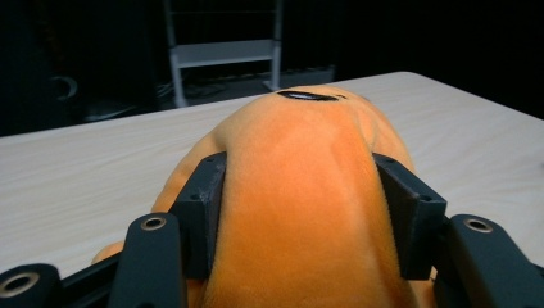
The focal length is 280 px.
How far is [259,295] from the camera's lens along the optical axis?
73 mm

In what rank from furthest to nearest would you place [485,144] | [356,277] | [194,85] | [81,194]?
1. [194,85]
2. [485,144]
3. [81,194]
4. [356,277]

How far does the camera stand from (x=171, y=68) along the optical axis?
6.199 ft

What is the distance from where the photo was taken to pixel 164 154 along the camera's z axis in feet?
1.130

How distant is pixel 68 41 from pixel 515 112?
1.976m

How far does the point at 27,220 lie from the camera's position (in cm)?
25.3

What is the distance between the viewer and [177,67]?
6.177 ft

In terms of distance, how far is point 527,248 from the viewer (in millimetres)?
249

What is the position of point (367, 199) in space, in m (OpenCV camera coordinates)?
(0.028, 0.013, 0.081)

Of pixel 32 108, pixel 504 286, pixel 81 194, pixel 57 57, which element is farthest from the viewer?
pixel 57 57

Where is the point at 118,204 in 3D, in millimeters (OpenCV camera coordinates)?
(-151, 50, 273)

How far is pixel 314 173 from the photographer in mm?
82

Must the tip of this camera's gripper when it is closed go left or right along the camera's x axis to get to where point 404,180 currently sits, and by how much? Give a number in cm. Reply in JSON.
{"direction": "right", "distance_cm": 2.9}

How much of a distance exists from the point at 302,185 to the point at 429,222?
34mm

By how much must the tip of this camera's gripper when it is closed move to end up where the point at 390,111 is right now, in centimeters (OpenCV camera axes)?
(19.2, -8.1, 35.9)

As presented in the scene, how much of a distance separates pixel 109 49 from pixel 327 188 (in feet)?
5.966

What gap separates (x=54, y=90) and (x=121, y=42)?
1.480ft

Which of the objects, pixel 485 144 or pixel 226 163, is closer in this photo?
pixel 226 163

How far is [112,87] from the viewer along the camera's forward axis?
1664 millimetres

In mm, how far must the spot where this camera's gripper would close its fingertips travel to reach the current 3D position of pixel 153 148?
291

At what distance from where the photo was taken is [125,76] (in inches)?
63.36

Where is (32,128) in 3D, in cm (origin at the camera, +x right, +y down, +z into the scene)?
(-100.0, -10.5, 115.4)

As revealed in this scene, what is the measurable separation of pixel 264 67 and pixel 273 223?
241.0 centimetres

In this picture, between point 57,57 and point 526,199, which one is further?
point 57,57

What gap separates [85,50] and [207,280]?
191.9 centimetres

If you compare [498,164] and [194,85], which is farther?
[194,85]

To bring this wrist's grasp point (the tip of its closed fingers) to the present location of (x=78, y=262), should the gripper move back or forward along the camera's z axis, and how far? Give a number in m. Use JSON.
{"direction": "forward", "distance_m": 0.107}
